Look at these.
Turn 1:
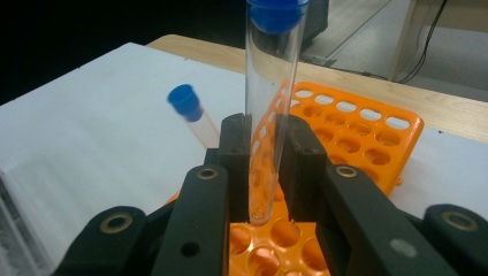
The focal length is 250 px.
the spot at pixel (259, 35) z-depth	5.7 centimeters.
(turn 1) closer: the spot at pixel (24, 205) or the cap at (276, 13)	The cap at (276, 13).
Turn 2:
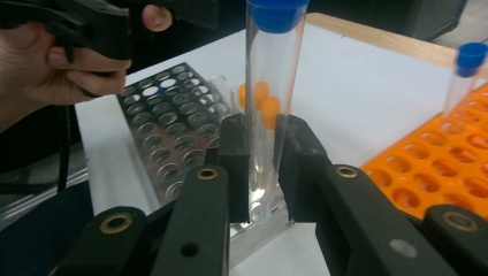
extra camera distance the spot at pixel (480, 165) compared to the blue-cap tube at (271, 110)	12.0 centimeters.
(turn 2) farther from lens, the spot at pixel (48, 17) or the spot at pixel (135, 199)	The spot at pixel (135, 199).
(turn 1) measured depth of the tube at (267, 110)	7.0 centimeters.
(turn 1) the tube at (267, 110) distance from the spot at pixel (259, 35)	2.1 centimeters.
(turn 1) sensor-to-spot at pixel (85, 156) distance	30.9 centimeters.
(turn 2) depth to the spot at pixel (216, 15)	18.8 centimeters.
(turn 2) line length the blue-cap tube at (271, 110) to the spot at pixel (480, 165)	21.3 centimeters.
